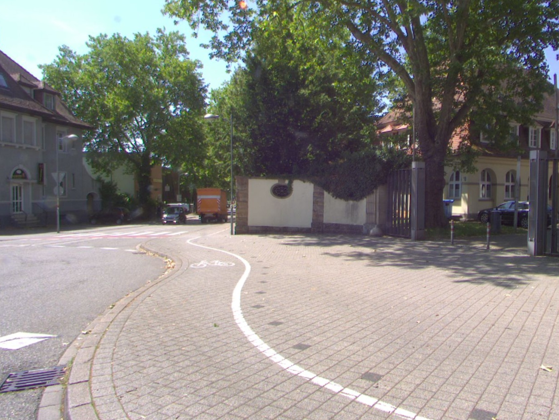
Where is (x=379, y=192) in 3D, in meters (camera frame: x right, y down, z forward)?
(4.35, -0.73, 19.09)

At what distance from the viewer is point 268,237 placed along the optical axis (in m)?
19.7

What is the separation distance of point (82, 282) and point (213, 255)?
4.35 metres

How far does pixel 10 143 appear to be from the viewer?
114ft

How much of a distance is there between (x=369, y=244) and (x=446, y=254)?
3579 millimetres

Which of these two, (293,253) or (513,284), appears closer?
(513,284)

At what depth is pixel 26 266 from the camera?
1188 centimetres

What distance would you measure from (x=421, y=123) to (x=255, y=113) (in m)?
8.14

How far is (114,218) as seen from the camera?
142ft

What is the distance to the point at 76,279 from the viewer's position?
32.3 ft

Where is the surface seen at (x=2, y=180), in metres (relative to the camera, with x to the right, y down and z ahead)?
(-19.15, -2.02, 34.42)

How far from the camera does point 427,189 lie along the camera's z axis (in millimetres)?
20579

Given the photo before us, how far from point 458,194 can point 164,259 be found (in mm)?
21414

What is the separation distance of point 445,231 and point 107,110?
3548 cm

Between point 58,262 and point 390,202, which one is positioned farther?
point 390,202

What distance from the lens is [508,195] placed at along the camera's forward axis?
29288 millimetres

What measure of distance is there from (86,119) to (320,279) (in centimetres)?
4490

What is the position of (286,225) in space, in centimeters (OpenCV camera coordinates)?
(42, 78, 2262)

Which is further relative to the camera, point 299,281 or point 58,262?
point 58,262

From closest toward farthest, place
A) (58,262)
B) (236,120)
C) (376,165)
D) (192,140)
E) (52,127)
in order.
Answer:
(58,262) < (376,165) < (236,120) < (52,127) < (192,140)

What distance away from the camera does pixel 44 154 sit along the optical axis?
124ft

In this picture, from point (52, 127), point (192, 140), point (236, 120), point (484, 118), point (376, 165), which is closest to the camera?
point (376, 165)

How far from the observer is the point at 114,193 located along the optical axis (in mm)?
48451
